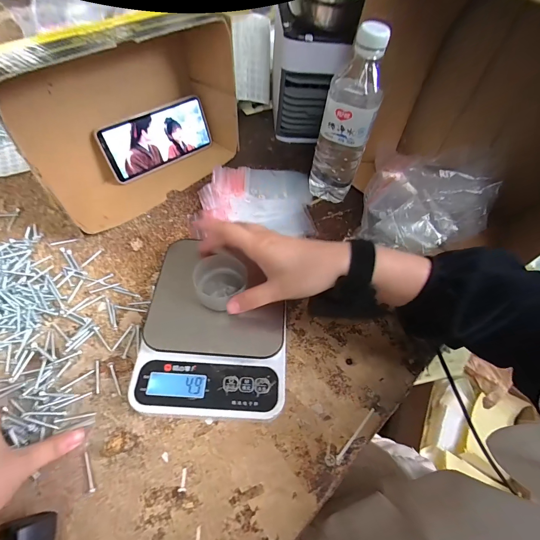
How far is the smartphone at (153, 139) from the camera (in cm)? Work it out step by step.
Edge pixels: (105, 158), (206, 120)
Actual size parallel to the image plane ≈ 15.9 cm
Size in pixels = sqrt((206 - 105)^2 + (158 - 120)^2) = 108 px
Focal length ≈ 320 px
Depth = focal length * actual size / size in pixels = 320 * 15.9 / 108 = 47.1 cm
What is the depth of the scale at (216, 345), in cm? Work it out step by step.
Edge pixels: (196, 240), (196, 417)
Actual size parallel to the image plane ≈ 18.6 cm
Size in pixels = 417 - 240 = 177 px
Depth = focal length * actual size / size in pixels = 320 * 18.6 / 177 = 33.6 cm
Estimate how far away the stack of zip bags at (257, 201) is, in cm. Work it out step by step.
Edge pixels: (198, 194), (311, 203)
Actual size parallel to the image plane ≈ 16.6 cm
Size in pixels = sqrt((311 - 198)^2 + (203 - 194)^2) = 113 px
Depth = focal length * actual size / size in pixels = 320 * 16.6 / 113 = 47.0 cm
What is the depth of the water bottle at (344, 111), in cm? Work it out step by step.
Edge pixels: (379, 20), (320, 199)
Actual size parallel to the image plane ≈ 24.1 cm
Size in pixels = sqrt((379 - 320)^2 + (199 - 20)^2) = 188 px
Depth = focal length * actual size / size in pixels = 320 * 24.1 / 188 = 41.0 cm
